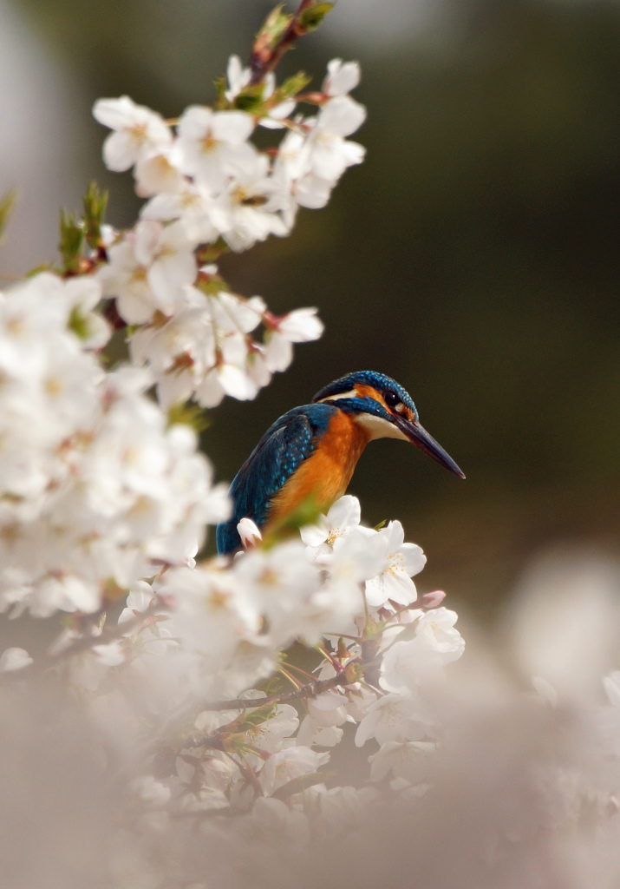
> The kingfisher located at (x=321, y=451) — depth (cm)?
38.4 cm.
